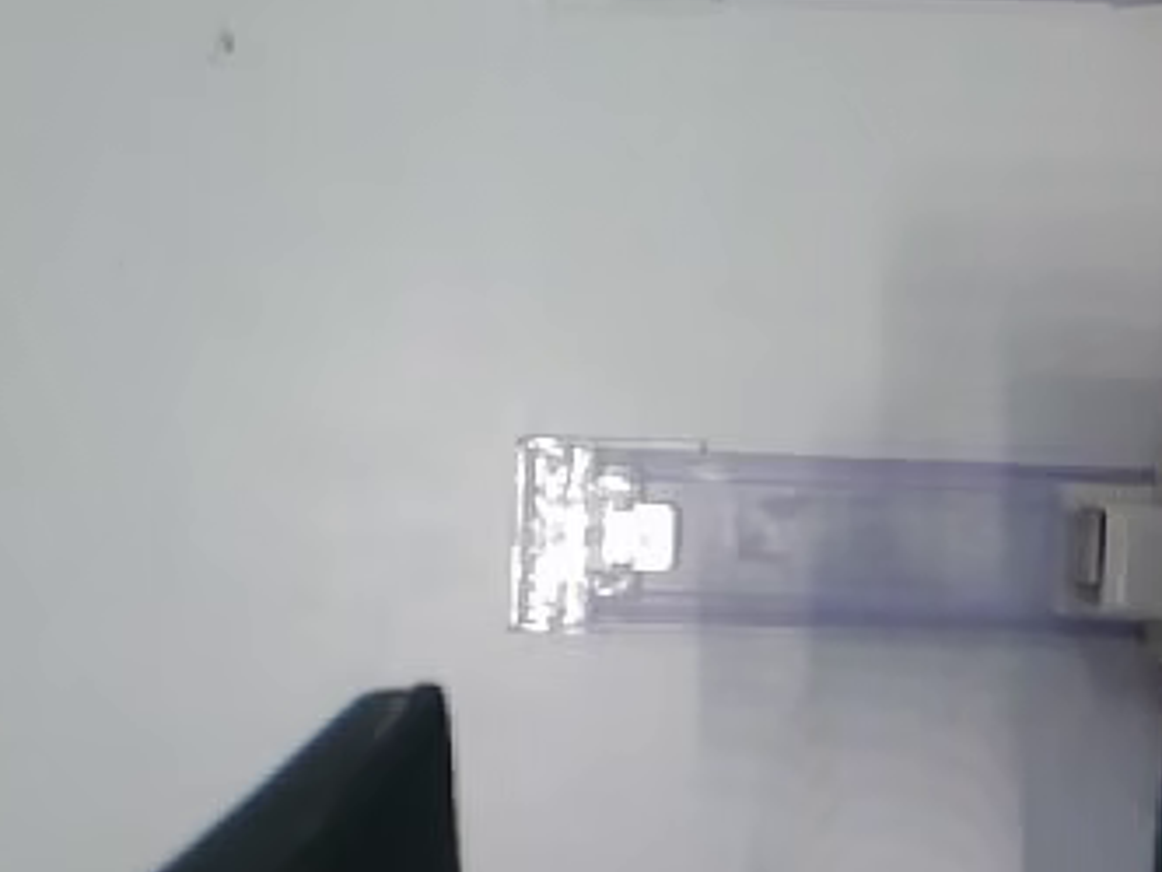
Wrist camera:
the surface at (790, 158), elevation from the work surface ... 0.000 meters.
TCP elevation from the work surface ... 0.220 meters.
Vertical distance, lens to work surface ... 0.342 meters.
